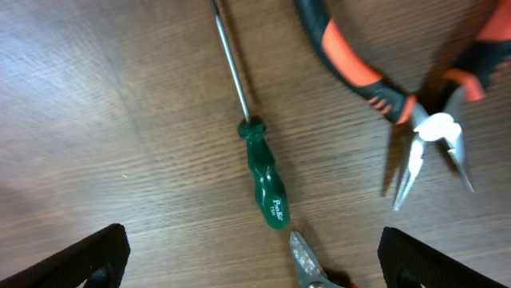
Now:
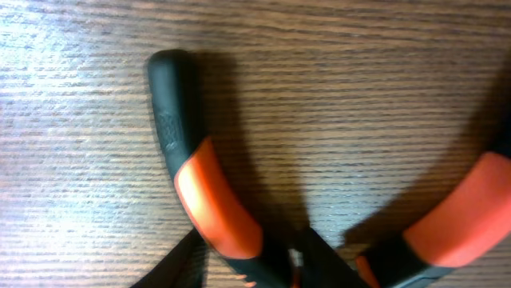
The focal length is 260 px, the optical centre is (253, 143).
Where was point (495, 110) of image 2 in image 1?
out of view
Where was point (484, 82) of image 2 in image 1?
out of view
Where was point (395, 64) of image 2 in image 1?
out of view
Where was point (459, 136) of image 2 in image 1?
out of view
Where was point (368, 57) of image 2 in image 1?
out of view
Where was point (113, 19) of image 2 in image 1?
out of view
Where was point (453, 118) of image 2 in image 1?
out of view
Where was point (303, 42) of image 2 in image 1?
out of view
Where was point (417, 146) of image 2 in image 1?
out of view
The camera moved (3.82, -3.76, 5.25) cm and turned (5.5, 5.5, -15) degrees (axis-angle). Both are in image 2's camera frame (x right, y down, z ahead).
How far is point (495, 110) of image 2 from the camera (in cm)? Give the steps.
Match in image 1: out of view, so can't triangulate
Depth by eye ≈ 8.0 cm
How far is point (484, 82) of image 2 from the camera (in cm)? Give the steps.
Match in image 1: out of view, so can't triangulate
Depth by eye ≈ 7.7 cm
